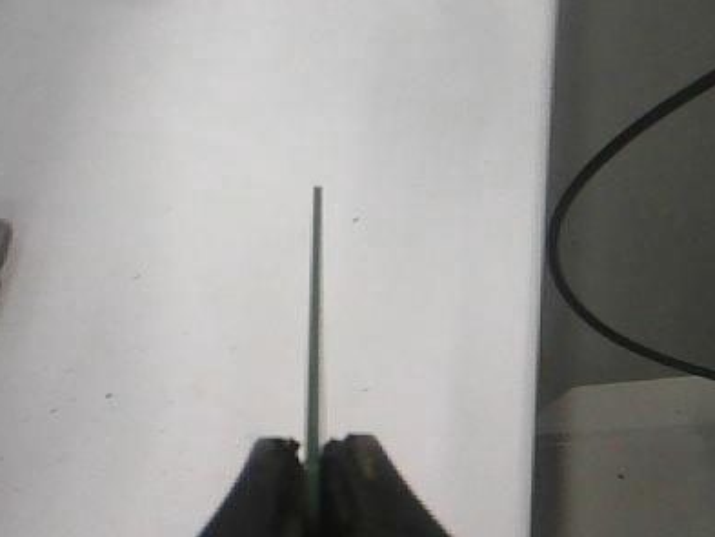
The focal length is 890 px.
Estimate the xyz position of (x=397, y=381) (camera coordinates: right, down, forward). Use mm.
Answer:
(16, 45, 352)

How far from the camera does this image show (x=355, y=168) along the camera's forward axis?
1.263ft

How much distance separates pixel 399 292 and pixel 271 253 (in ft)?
0.179

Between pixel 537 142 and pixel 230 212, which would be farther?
pixel 537 142

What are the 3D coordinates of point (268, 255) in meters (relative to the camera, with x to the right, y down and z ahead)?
(-0.036, -0.005, 0.361)

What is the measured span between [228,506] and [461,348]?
10.54 inches

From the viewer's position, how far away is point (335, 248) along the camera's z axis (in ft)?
1.210

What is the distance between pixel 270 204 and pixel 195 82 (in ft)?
0.213

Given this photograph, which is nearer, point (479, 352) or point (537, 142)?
point (479, 352)

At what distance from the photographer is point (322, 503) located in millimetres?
114

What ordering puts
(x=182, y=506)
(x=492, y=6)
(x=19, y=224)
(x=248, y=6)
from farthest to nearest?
(x=492, y=6)
(x=248, y=6)
(x=19, y=224)
(x=182, y=506)

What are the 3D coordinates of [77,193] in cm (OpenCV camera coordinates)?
(-11.2, -3.0, 35.4)

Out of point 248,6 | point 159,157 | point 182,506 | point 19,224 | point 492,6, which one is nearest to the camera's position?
point 182,506

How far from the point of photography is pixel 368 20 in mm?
416

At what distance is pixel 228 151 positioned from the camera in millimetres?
376

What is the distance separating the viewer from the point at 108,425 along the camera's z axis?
1.056 feet

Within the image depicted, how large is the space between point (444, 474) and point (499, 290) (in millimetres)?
82

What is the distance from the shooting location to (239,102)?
38.6 cm

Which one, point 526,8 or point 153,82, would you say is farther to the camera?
point 526,8

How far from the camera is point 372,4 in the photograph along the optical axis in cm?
42.0

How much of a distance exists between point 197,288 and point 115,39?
12.0 cm

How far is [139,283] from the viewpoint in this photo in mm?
345
